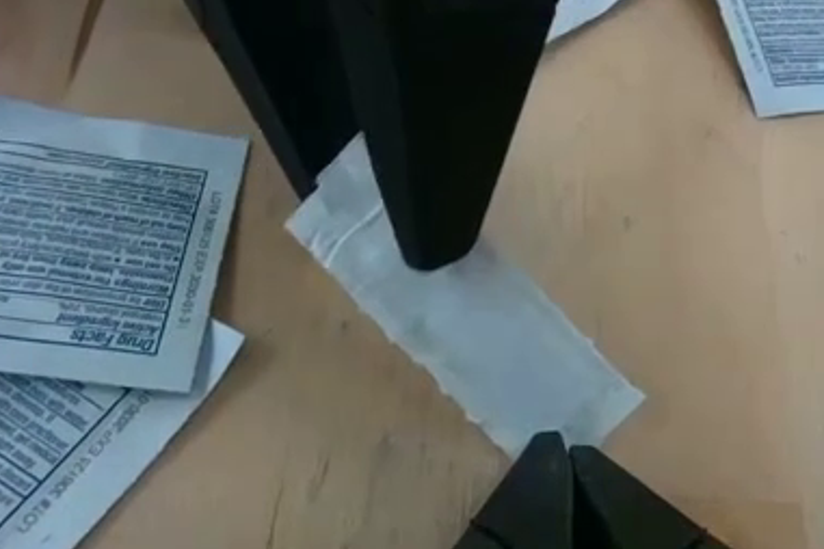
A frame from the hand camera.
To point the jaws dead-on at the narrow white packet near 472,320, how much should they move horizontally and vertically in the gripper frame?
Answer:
left 0.6 inches, up 0.8 inches
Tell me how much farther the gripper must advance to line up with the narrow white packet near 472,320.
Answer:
0.5 inches
